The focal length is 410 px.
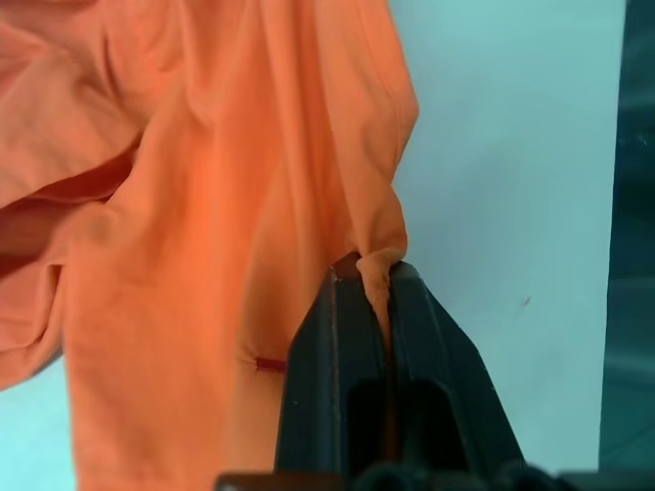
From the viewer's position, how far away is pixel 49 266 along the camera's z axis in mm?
152

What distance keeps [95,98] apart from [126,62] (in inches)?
0.82

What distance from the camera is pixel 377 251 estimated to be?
0.081 m

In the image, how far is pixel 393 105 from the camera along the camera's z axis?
0.095 meters

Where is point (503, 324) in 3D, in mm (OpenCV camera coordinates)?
(77, 34, 172)

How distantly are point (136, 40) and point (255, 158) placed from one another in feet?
0.308

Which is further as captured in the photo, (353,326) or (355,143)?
(355,143)

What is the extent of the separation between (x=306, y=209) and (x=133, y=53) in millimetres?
125

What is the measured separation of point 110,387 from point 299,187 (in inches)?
3.92

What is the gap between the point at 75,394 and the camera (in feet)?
0.457

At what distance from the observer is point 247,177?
0.409ft

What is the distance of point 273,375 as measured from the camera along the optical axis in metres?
0.101

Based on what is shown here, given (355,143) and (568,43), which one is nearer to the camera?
(355,143)

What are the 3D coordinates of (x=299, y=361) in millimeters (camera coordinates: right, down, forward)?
(-4, 18, 64)

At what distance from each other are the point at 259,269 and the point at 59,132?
0.114 m

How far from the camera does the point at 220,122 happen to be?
0.133 metres

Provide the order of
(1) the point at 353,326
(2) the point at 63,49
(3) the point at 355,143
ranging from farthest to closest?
(2) the point at 63,49
(3) the point at 355,143
(1) the point at 353,326

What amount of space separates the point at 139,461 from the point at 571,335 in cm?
17.3

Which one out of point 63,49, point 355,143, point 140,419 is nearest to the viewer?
point 355,143

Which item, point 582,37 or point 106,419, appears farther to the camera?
point 582,37

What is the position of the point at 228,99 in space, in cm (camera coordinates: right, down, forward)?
(-3.1, -4.7, 12.9)

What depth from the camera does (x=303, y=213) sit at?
10.0 cm

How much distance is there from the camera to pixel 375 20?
9.8 cm
